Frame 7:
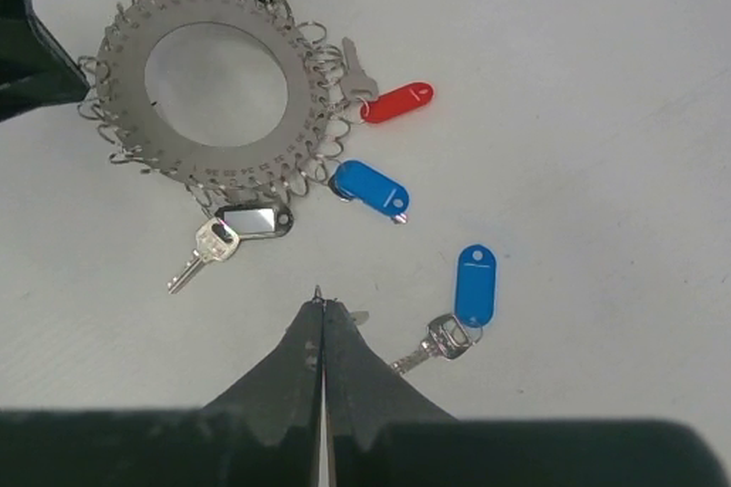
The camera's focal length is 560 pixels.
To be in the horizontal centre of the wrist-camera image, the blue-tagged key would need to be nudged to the left.
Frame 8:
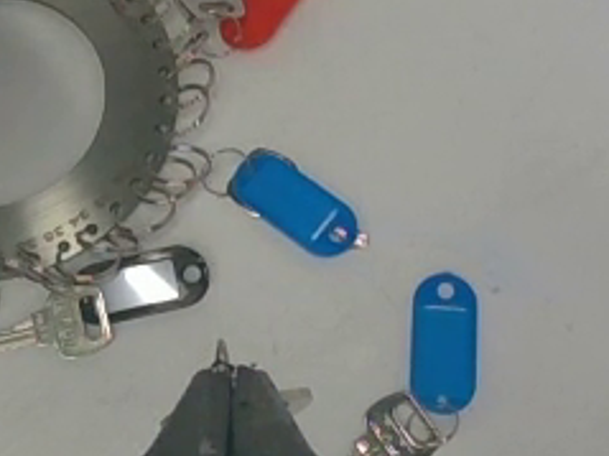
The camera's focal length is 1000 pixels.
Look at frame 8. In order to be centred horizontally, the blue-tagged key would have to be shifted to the left.
